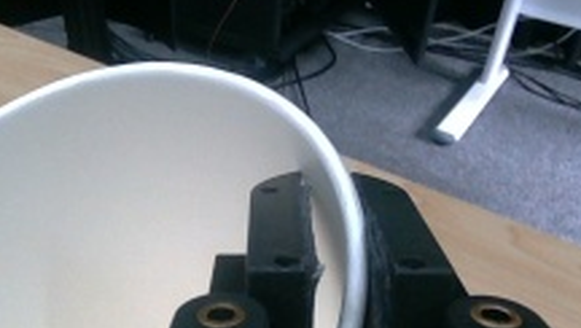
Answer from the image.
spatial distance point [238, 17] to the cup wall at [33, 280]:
156cm
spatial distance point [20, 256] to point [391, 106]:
163cm
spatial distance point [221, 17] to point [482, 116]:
79cm
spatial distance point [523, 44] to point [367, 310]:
208cm
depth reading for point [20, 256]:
15cm
